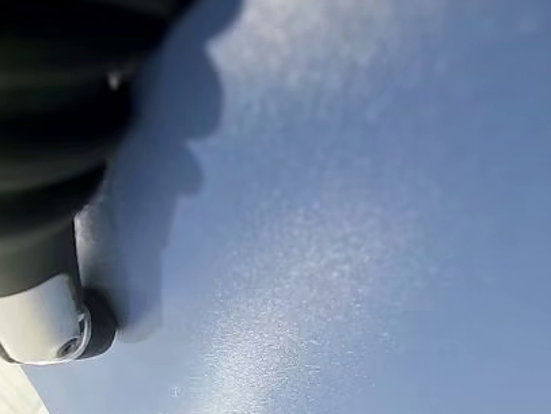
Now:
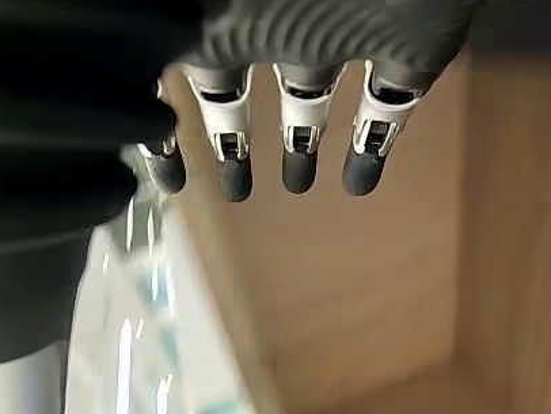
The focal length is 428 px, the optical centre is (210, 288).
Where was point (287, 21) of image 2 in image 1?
moved
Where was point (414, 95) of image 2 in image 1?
moved
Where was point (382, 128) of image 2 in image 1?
moved
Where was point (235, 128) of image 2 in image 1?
moved
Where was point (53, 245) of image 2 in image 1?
on the gripper
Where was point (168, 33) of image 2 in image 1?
on the gripper
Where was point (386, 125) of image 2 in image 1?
moved
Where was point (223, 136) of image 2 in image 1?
moved
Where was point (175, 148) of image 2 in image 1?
moved
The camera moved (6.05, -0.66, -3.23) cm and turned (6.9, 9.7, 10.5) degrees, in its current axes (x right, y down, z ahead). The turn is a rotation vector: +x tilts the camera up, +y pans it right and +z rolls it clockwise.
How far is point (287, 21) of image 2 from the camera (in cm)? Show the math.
In image 1: it moved, so can't triangulate
Estimated depth ≈ 7.0 cm
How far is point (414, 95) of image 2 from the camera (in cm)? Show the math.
In image 1: it moved, so can't triangulate
Estimated depth ≈ 13.1 cm
